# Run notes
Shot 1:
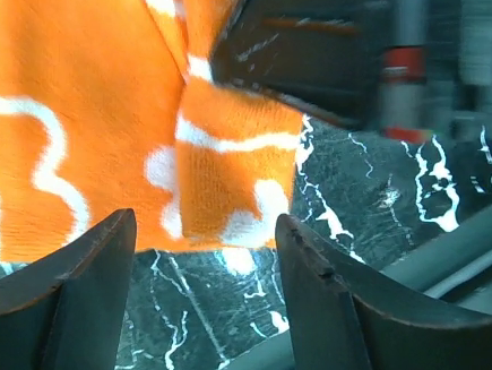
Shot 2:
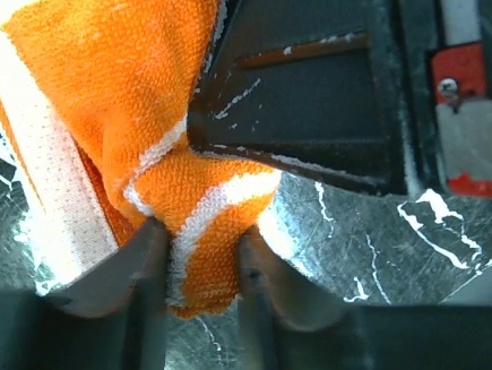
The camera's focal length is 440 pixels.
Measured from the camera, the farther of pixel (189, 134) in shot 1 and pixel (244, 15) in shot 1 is pixel (189, 134) in shot 1.
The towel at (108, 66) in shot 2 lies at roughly 10.5 cm from the camera.
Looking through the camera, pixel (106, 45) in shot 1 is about 17.0 cm away.
